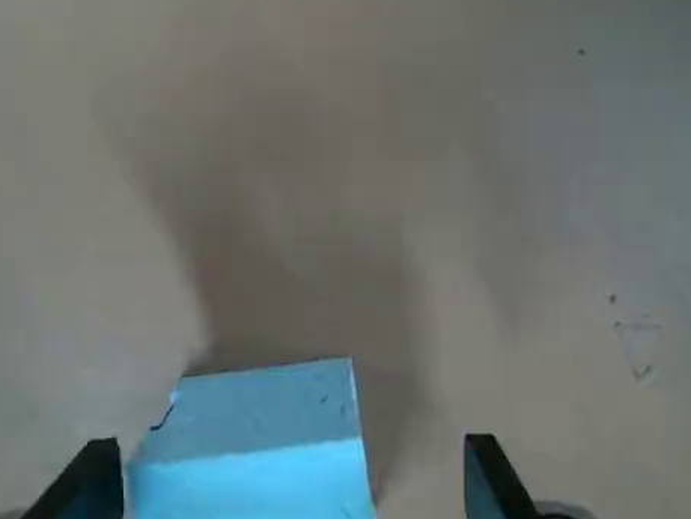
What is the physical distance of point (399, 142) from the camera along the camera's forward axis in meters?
0.185

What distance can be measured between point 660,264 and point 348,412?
0.118 metres

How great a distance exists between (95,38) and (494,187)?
135 mm

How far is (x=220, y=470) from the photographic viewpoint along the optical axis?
13.9 cm

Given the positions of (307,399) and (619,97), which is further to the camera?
(619,97)

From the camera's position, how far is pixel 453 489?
0.668ft

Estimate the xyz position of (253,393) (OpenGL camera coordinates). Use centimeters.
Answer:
(-2.8, -4.0, -17.5)

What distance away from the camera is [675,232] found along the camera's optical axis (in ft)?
0.636

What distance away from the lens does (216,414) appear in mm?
162

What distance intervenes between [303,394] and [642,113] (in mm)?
139

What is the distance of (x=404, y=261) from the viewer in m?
0.191

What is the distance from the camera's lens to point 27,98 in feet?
0.584

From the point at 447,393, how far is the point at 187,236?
10.1cm

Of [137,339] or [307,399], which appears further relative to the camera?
[137,339]

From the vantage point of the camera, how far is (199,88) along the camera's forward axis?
0.180m

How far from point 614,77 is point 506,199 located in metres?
0.052

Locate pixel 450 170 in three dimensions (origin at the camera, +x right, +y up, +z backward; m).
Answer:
(0.034, 0.029, -0.187)

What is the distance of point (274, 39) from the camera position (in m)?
0.179

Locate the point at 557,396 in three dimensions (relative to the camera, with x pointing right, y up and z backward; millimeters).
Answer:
(72, -46, -200)

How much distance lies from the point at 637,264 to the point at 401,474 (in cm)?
10.6

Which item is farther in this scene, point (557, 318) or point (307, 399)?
point (557, 318)
